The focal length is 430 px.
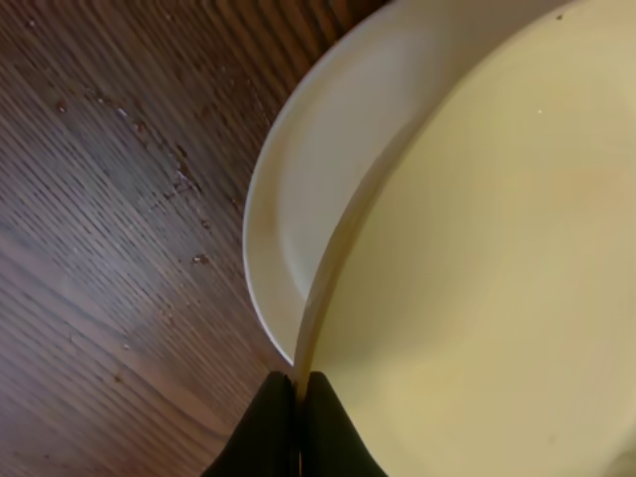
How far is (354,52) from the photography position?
0.488 feet

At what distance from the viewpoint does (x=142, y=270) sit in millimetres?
187

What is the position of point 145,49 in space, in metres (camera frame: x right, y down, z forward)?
(-0.061, -0.066, 0.147)

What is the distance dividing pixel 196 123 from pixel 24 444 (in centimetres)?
21.4

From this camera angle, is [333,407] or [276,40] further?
[276,40]

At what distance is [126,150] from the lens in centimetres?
16.2

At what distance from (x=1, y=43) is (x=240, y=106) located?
0.083 m

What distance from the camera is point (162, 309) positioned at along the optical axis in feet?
0.650

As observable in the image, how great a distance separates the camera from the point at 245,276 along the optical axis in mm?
192

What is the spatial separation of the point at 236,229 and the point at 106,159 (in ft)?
0.190

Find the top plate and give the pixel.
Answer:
(534, 239)

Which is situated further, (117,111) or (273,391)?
(117,111)

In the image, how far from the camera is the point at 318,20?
149mm

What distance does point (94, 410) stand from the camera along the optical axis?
225 mm

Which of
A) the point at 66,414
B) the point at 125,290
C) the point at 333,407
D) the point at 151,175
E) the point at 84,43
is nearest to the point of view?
the point at 333,407

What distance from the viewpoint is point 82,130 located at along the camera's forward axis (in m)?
0.157

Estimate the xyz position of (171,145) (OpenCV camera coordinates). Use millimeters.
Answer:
(-57, -36, 163)

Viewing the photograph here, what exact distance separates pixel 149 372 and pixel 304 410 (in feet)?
0.542
